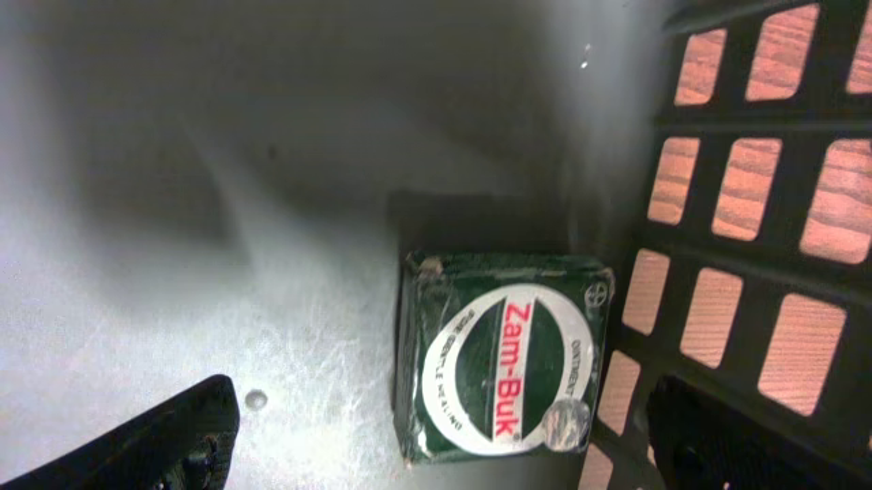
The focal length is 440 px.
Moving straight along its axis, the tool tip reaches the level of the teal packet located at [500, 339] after 37 mm.
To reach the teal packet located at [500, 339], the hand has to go right.
